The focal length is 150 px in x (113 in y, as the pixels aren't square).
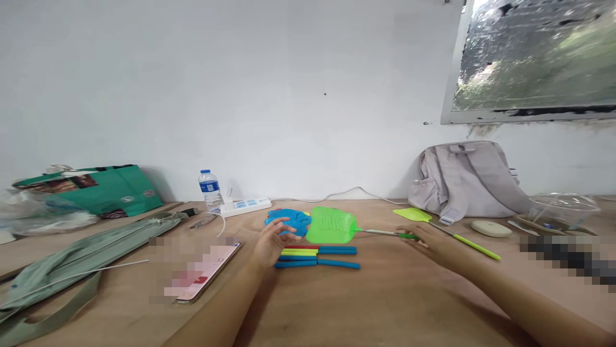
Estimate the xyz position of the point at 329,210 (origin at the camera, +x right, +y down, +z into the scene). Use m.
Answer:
(0.038, 0.101, 0.330)

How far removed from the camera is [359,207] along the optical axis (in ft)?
2.097

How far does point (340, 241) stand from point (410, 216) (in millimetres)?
374

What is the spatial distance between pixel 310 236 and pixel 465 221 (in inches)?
21.56

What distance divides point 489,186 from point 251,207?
2.956 ft

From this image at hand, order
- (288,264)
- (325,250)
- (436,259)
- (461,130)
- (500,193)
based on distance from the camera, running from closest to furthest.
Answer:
(436,259)
(288,264)
(325,250)
(500,193)
(461,130)

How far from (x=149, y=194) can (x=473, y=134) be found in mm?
1478

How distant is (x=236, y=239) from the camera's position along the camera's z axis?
1.492ft

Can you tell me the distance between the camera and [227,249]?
396mm

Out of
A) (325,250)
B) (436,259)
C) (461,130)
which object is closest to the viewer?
(436,259)

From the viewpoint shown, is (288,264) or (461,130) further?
(461,130)

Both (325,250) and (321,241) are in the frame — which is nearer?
(321,241)

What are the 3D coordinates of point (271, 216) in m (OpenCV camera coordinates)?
(-0.149, 0.200, 0.565)

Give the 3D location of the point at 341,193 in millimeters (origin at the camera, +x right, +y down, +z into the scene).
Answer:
(140, 112, 726)

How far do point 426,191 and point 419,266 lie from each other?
1.167 feet

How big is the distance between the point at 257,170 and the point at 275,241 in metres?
0.483

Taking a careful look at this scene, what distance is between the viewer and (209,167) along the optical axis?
0.746 meters

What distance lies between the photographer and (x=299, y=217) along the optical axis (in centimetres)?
54.6

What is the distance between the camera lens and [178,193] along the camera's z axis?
79.9 centimetres

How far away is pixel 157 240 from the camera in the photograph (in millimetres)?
357

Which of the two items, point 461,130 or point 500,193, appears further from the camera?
point 461,130

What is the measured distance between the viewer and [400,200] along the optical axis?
27.91 inches

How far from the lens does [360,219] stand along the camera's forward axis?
53.3 cm
